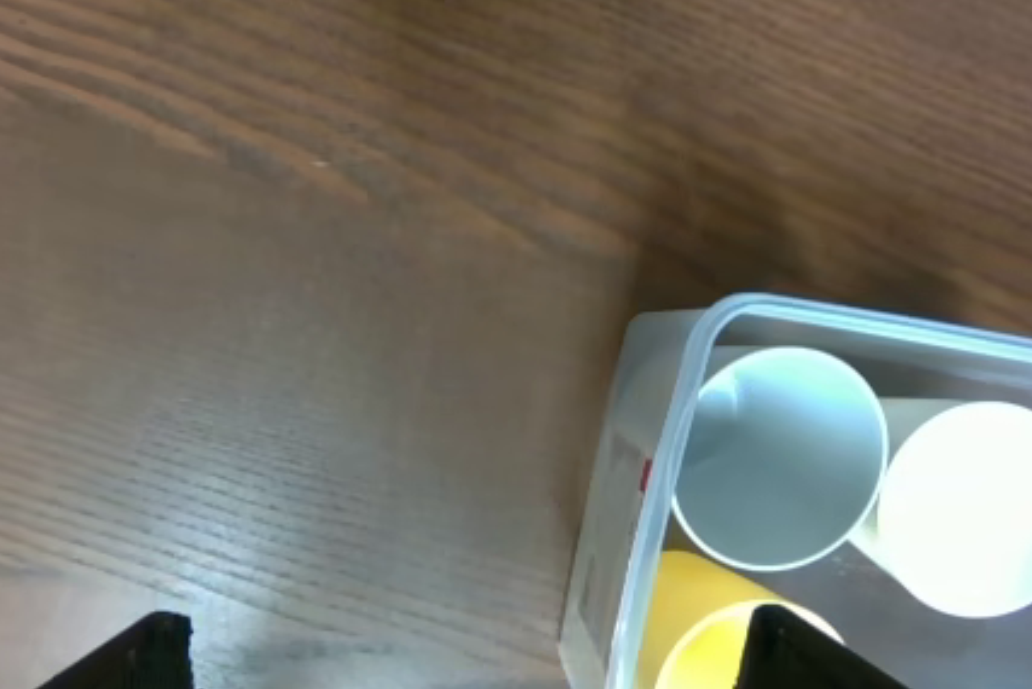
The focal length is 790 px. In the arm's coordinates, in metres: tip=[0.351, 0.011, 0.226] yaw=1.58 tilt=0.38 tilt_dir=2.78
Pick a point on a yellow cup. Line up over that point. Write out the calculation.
Yellow cup: pixel (704, 603)
Going straight down, the gripper lands at: (367, 389)
Error right in the picture ~ 0.115 m
Error up in the picture ~ -0.066 m
Picture right, in the arm's axes = (cos(yaw), sin(yaw)) = (cos(1.58), sin(1.58)) = (-0.009, 1.000)
Picture up, in the arm's axes = (-sin(yaw), cos(yaw)) = (-1.000, -0.009)
Move = error right * picture right + error up * picture up = 0.115 * (-0.009, 1.000) + (-0.066) * (-1.000, -0.009) = (0.065, 0.116) m
Goal = tip + move = (0.351, 0.011) + (0.065, 0.116) = (0.416, 0.127) m
Distance to move = sqrt(0.065**2 + 0.116**2) = 0.133 m
Lined up already (within 0.02 m)? 0.133 >= 0.02, so no
